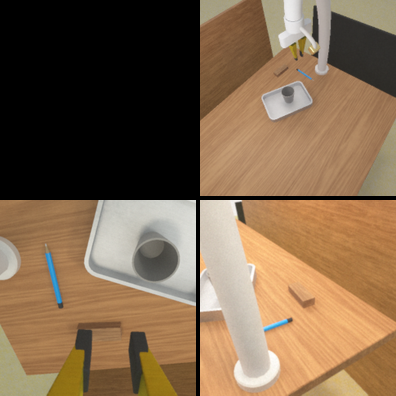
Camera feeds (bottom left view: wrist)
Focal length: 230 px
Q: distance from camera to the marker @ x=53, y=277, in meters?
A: About 0.485 m.
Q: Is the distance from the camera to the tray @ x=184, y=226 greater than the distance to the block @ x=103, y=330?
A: no
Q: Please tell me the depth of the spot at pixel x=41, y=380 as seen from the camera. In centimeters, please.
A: Somewhere near 186.6 cm.
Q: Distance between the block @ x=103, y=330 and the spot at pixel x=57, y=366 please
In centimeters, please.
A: Just about 19.9 cm.
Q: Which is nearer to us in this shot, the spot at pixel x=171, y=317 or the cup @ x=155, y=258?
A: The nearer one is the cup @ x=155, y=258.
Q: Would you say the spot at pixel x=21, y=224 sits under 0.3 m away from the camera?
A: no
